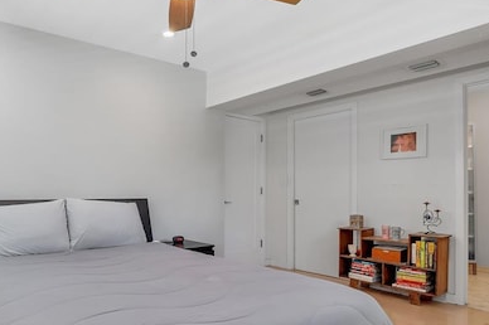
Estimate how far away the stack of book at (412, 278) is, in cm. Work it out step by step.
Edge pixels: (395, 276), (432, 283)
True size ≈ 36.5 cm
Apparent size = √((432 - 395)² + (283 - 276)²) = 38 px
Focal length ≈ 380 px
Distance from the camera = focal length · true size / apparent size = 380 · 36.5 / 38 = 365.0 cm
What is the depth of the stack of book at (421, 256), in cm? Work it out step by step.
Edge pixels: (423, 239), (423, 268)
True size ≈ 28.3 cm
Apparent size = 268 - 239 = 29 px
Distance from the camera = focal length · true size / apparent size = 380 · 28.3 / 29 = 370.8 cm
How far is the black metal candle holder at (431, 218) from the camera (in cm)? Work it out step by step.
Edge pixels: (429, 201), (429, 232)
True size ≈ 31.1 cm
Apparent size = 232 - 201 = 31 px
Distance from the camera = focal length · true size / apparent size = 380 · 31.1 / 31 = 381.2 cm
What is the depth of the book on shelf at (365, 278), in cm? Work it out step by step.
Edge pixels: (347, 276), (379, 279)
True size ≈ 34.6 cm
Apparent size = √((379 - 347)² + (279 - 276)²) = 32 px
Distance from the camera = focal length · true size / apparent size = 380 · 34.6 / 32 = 410.9 cm
